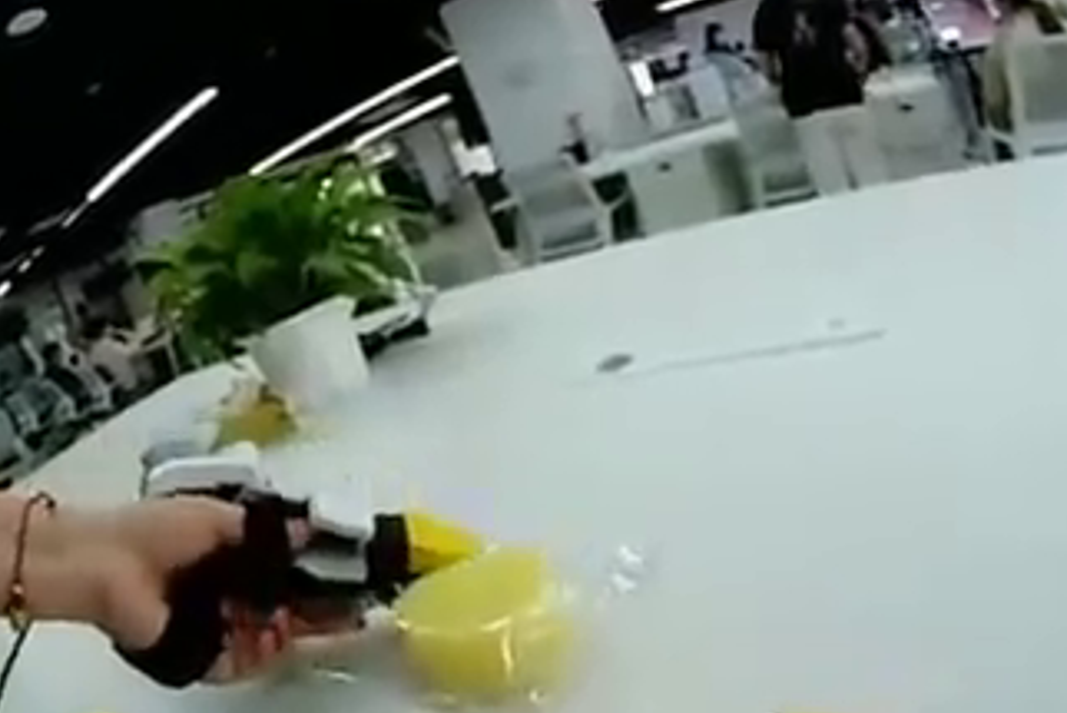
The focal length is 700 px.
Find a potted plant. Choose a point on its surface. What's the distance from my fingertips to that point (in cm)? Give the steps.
Where the fingertips would meet: pixel (503, 708), depth: about 12.8 cm
Potted plant: pixel (289, 250), depth: about 84.1 cm
Ahead = object depth - fingertip depth = 84.1 - 12.8 = 71.3 cm
Right of the fingertips: about -20.5 cm
Down from the fingertips: about -27.1 cm
Distance = sqrt(ahead^2 + right^2 + down^2) = sqrt(71.3^2 + (-20.5)^2 + (-27.1)^2) = 79.0 cm
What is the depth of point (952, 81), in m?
2.194
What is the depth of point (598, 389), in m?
0.589
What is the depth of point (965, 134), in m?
2.220
